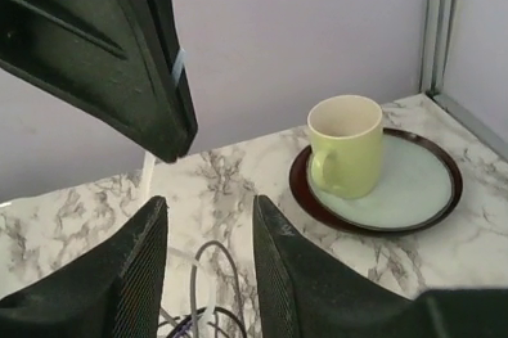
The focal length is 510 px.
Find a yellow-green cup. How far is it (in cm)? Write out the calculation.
Location: (346, 122)
Opposite edges: (343, 197), (345, 95)
Span in pixels = √((345 - 343)² + (197 - 95)²) = 102 px
Physical span ≈ 11.9 cm
Depth = focal length × physical span / span in pixels = 510 × 11.9 / 102 = 59.5 cm
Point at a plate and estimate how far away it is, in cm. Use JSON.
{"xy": [417, 193], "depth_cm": 59.2}
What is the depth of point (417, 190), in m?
0.595
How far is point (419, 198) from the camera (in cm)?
58.4
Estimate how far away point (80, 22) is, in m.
0.164
